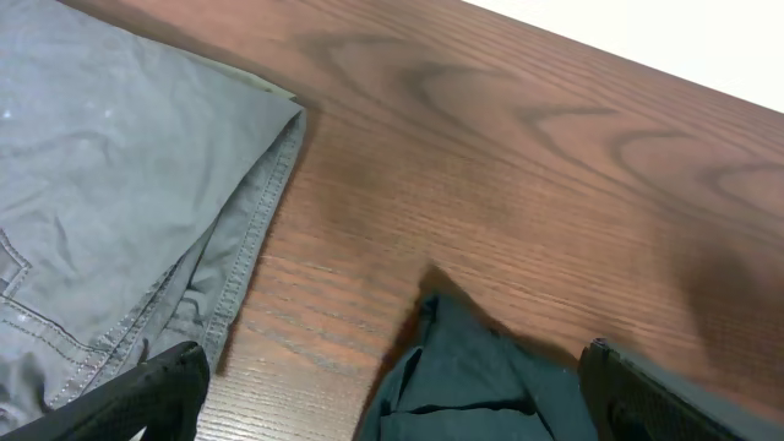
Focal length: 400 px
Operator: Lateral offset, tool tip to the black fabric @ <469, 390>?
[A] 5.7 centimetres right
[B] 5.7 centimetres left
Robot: A
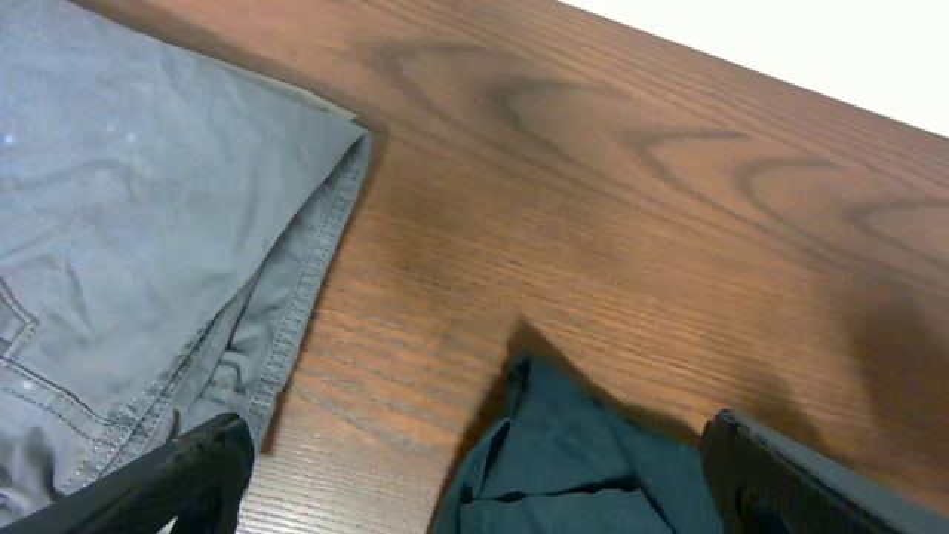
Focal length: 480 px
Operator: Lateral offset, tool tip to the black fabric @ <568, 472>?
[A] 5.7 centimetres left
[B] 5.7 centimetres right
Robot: B
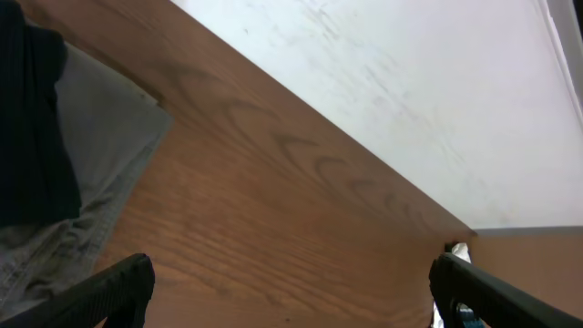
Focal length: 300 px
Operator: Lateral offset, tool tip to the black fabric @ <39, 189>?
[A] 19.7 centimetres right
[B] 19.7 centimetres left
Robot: B
